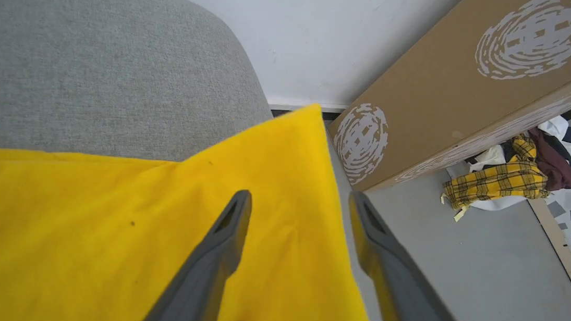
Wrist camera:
So how far away from us is the long cardboard box near (463, 66) in this picture? Answer in a sentence. The distance from the camera to the long cardboard box near (463, 66) is 46.7 cm.
Judging by depth only, is the spot at pixel (143, 65) nearer to the viewer than the spot at pixel (109, 147)? Write 1 for yes and 0 for no. 0
Does the spot at pixel (303, 36) lie farther from the camera than the spot at pixel (149, 26)? Write 1 for yes and 0 for no. 1
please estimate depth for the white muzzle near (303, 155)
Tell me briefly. I don't see any white muzzle in this image.
how about the grey floor near (463, 270), is it farther than 40 cm from the camera
Write 1 for yes and 0 for no. 1
